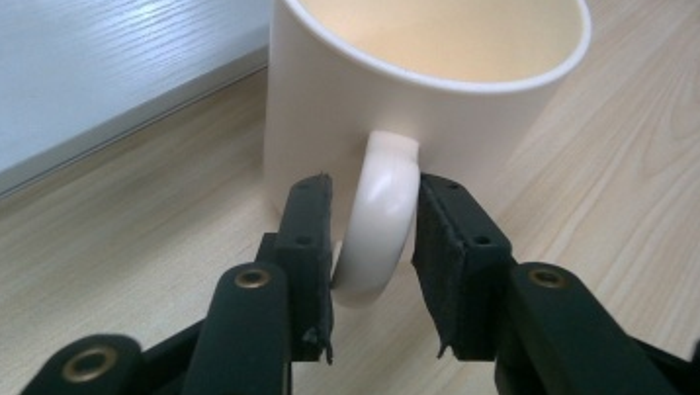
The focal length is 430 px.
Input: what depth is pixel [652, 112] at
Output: Roughly 24.0 cm.
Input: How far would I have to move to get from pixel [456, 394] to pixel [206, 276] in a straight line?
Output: approx 9.2 cm
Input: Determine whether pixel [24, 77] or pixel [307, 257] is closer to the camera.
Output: Pixel [307, 257] is the nearer one.
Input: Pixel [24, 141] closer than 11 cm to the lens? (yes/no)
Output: No
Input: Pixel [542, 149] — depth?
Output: It's about 20.9 cm away.
